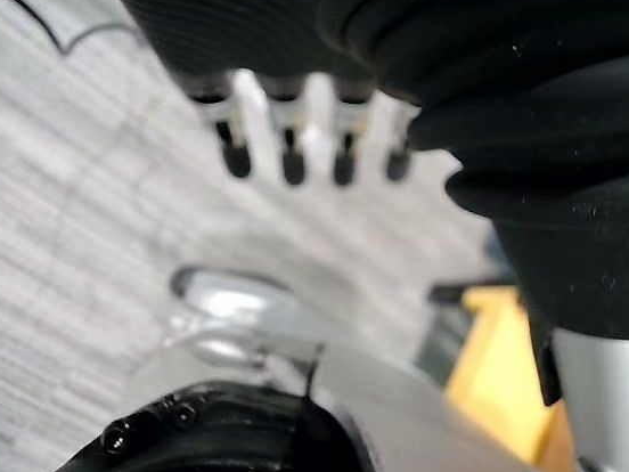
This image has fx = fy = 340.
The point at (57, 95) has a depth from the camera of 47.6 cm.
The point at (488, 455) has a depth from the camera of 8.5 cm.
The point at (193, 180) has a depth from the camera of 52.7 cm.
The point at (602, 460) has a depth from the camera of 7.7 cm.
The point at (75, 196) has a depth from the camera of 46.7 cm.
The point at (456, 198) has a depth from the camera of 6.7 cm.
